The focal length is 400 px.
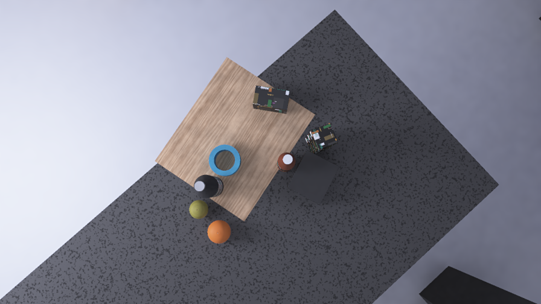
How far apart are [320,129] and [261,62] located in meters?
1.23

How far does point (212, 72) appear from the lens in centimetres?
240.6

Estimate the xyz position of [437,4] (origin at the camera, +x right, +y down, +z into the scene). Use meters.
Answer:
(1.012, -0.895, 2.448)

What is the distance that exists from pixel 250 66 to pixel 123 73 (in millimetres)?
756

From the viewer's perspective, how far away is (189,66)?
7.904 ft

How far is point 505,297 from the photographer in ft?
5.60

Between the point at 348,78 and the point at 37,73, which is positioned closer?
the point at 348,78

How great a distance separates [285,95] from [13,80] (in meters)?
1.86

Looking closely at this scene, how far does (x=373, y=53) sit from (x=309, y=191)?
1.924 feet

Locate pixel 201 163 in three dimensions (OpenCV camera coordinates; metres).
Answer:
(-0.256, 0.044, 1.497)

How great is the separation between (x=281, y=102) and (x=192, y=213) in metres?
0.50

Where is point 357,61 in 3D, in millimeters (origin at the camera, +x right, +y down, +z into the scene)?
(329, -343, 1535)

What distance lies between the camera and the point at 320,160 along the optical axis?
4.654 feet

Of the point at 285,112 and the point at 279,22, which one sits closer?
the point at 285,112

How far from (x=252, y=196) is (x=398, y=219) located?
21.36 inches

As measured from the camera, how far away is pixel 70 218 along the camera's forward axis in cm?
232.5

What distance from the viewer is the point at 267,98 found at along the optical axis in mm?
1441

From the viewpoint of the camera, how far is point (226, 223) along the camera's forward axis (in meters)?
1.43

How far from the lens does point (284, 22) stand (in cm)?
243.5

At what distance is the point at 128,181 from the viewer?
2345 millimetres

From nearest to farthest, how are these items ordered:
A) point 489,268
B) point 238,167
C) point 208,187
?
point 208,187, point 238,167, point 489,268

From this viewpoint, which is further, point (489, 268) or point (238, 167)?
point (489, 268)

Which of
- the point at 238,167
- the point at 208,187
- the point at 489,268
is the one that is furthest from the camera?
the point at 489,268
